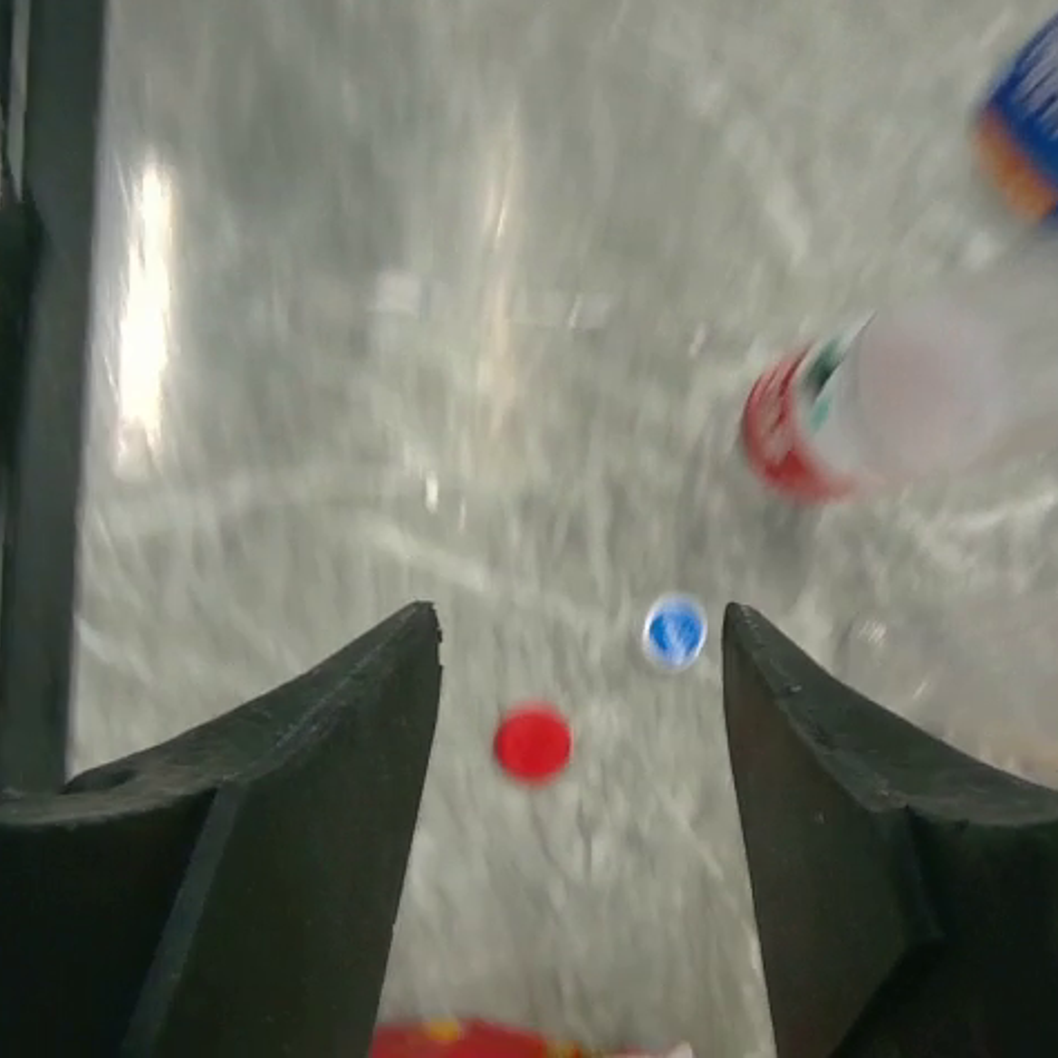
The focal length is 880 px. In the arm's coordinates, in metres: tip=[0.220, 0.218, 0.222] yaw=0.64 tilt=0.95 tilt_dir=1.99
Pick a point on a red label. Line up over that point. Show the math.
Red label: at (777, 454)
Going straight down, the gripper lands at: (444, 581)
Gap right in the image ≈ 0.121 m
Gap up in the image ≈ 0.050 m
Image right, in the arm's axes = (cos(yaw), sin(yaw)) = (cos(0.64), sin(0.64)) = (0.802, 0.597)
Image up, in the arm's axes = (-sin(yaw), cos(yaw)) = (-0.597, 0.802)
Move = gap right × image right + gap up × image up = 0.121 × (0.802, 0.597) + 0.050 × (-0.597, 0.802) = (0.067, 0.112) m
New position = tip + move = (0.220, 0.218) + (0.067, 0.112) = (0.287, 0.330) m
Length of the move = √(0.067² + 0.112²) = 0.131 m
Lined up before the move (within 0.02 m)? 0.131 ≥ 0.02, so no
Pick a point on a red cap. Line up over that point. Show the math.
Red cap: at (534, 735)
Going straight down, the gripper lands at: (444, 581)
Gap right in the image ≈ 0.036 m
Gap up in the image ≈ -0.064 m
Image right, in the arm's axes = (cos(yaw), sin(yaw)) = (cos(0.64), sin(0.64)) = (0.802, 0.597)
Image up, in the arm's axes = (-sin(yaw), cos(yaw)) = (-0.597, 0.802)
Move = gap right × image right + gap up × image up = 0.036 × (0.802, 0.597) + (-0.064) × (-0.597, 0.802) = (0.067, -0.030) m
New position = tip + move = (0.220, 0.218) + (0.067, -0.030) = (0.287, 0.188) m
Length of the move = √(0.067² + (-0.030)²) = 0.073 m
Lined up before the move (within 0.02 m)? 0.073 ≥ 0.02, so no
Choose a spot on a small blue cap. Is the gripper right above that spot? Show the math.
Small blue cap: at (672, 635)
Going straight down, the gripper lands at: (444, 581)
Gap right in the image ≈ 0.099 m
Gap up in the image ≈ -0.025 m
Image right, in the arm's axes = (cos(yaw), sin(yaw)) = (cos(0.64), sin(0.64)) = (0.802, 0.597)
Image up, in the arm's axes = (-sin(yaw), cos(yaw)) = (-0.597, 0.802)
Move = gap right × image right + gap up × image up = 0.099 × (0.802, 0.597) + (-0.025) × (-0.597, 0.802) = (0.094, 0.039) m
New position = tip + move = (0.220, 0.218) + (0.094, 0.039) = (0.314, 0.257) m
Length of the move = √(0.094² + 0.039²) = 0.102 m
Lined up (within 0.02 m)? 0.102 ≥ 0.02, so no
